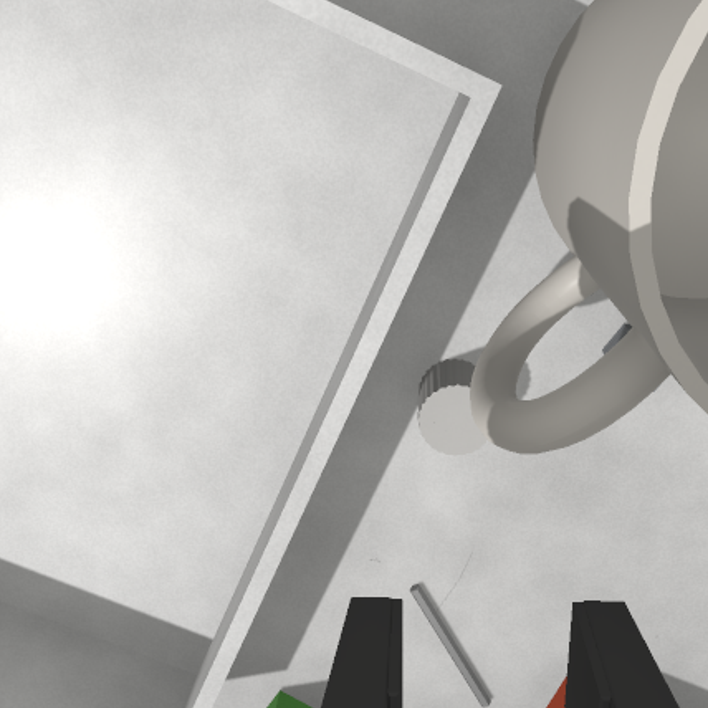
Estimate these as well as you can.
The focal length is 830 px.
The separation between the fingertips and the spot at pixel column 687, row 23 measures 92 mm.
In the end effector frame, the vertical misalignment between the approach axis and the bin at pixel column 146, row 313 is 23 mm up.
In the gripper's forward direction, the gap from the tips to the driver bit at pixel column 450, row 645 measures 113 mm.
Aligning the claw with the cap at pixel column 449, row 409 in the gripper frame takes 3 mm to the left and 2 mm up.
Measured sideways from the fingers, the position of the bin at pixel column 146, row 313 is 85 mm to the left.
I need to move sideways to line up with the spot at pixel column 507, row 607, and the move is 18 mm to the right.
